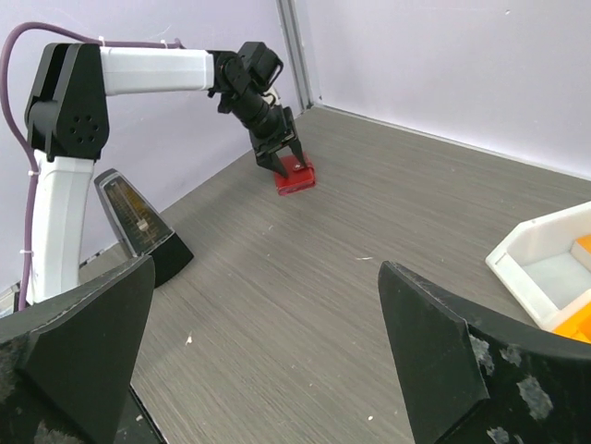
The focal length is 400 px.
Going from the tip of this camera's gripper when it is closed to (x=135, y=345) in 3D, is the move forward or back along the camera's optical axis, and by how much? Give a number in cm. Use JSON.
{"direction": "back", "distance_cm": 1.9}

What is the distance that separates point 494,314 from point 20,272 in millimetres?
884

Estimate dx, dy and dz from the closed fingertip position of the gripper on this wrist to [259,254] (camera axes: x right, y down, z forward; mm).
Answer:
(-49, 39, 533)

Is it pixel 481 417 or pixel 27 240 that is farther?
pixel 27 240

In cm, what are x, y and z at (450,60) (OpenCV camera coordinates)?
(27.4, -28.7, 72.8)

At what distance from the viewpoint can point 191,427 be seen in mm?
487

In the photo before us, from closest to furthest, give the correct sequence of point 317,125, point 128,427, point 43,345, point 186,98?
point 43,345, point 128,427, point 186,98, point 317,125

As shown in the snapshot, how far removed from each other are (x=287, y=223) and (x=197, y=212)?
0.671 feet

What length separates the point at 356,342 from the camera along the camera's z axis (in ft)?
1.734

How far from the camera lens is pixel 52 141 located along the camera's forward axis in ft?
1.377

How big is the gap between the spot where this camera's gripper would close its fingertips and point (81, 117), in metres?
0.385

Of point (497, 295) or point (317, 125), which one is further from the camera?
point (317, 125)

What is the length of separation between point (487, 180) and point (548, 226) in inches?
7.84

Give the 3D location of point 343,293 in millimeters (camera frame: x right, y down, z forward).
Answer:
(68, 104, 588)

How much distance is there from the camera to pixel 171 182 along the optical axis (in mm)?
909

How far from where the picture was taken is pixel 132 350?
12.7cm

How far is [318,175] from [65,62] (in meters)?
0.501

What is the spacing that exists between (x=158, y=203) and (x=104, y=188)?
0.296 meters

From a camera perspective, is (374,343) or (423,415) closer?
(423,415)

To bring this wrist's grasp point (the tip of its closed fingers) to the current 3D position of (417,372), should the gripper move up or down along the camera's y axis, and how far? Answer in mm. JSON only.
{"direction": "down", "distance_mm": 24}

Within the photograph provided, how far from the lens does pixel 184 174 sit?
923 mm

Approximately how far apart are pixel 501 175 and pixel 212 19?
63.8 centimetres

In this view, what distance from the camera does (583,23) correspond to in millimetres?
563

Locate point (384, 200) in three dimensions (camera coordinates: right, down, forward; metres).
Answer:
(0.156, -0.038, 0.717)

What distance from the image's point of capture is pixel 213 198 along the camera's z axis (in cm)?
82.6

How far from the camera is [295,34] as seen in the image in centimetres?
95.6

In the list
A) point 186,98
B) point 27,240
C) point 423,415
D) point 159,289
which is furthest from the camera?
point 186,98
